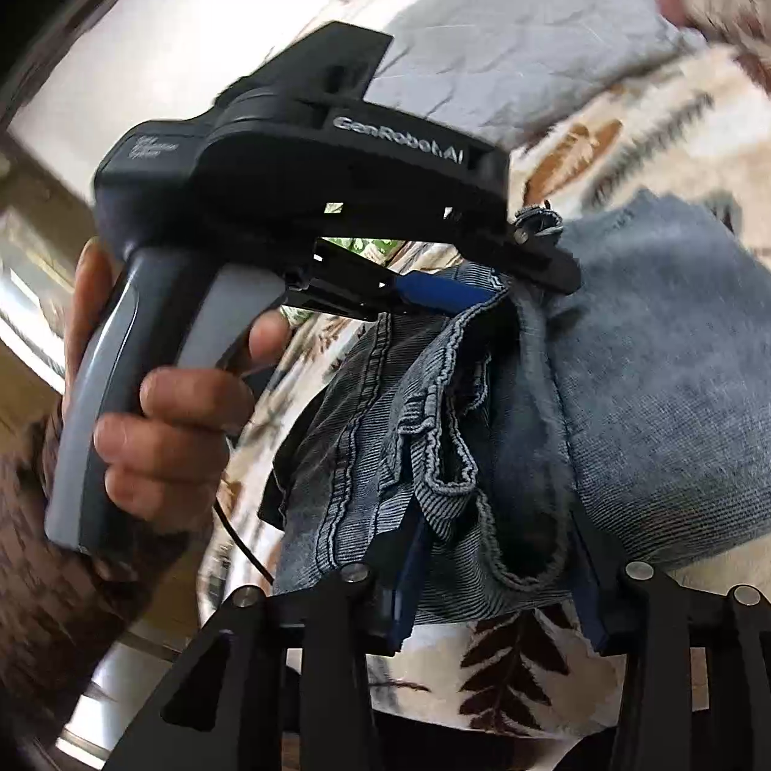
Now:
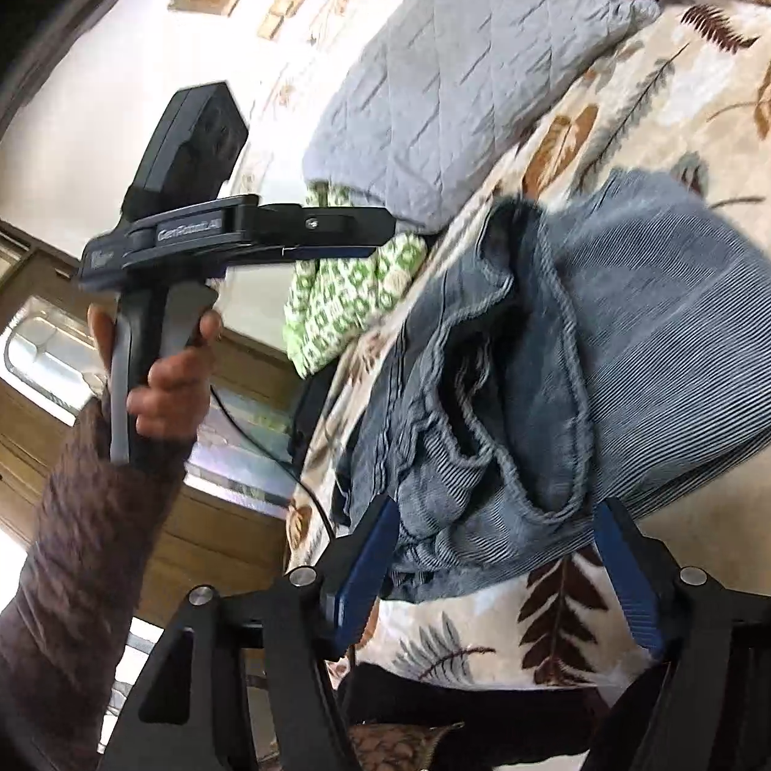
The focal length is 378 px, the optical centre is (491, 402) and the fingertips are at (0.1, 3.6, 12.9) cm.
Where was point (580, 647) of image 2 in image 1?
[530, 706]
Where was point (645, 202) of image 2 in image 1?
[680, 231]
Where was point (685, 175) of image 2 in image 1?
[715, 212]
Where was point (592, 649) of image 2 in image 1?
[543, 709]
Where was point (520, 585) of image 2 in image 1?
[467, 630]
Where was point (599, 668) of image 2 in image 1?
[547, 727]
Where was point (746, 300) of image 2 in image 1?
out of view
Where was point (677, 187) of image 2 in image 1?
[717, 223]
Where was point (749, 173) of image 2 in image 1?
out of view
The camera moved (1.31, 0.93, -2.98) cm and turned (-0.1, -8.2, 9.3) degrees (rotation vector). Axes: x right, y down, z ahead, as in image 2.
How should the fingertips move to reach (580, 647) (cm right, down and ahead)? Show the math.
Same point in image 1: (530, 706)
Lens distortion: too large to triangulate
Depth ≈ 14.8 cm
Right of the camera ≈ 4.2 cm
Down from the camera ≈ 11.6 cm
Offset = (right, down, depth) − fingertips = (4.2, 11.6, 14.8) − (0.1, 3.6, 12.9) = (4.1, 8.0, 1.9) cm
Is that point where the fingertips would close? no
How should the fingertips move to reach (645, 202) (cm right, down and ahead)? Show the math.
Same point in image 1: (680, 231)
Lens distortion: significant, but it mostly cancels in the depth
Corrected for the turn = (680, 231) rotated by (0.1, 8.2, -9.3) degrees = (719, 181)
Disparity in x = 719 − 645 = 74 px
Pixels from centre = 719 − 491 = 228 px
Depth = (focal length × move right − pixels from centre × move ahead) ÷ disparity = (378 × 1.31 − 228 × (-2.98)) ÷ 74 = (495.18 − (-679.44)) ÷ 74 = 1174.62 ÷ 74 = 15.9 cm
Right of the camera ≈ 7.7 cm
Down from the camera ≈ -10.1 cm
Offset = (right, down, depth) − fingertips = (7.7, -10.1, 15.9) − (0.1, 3.6, 12.9) = (7.6, -13.7, 3.0) cm
Is that point where the fingertips would close? no
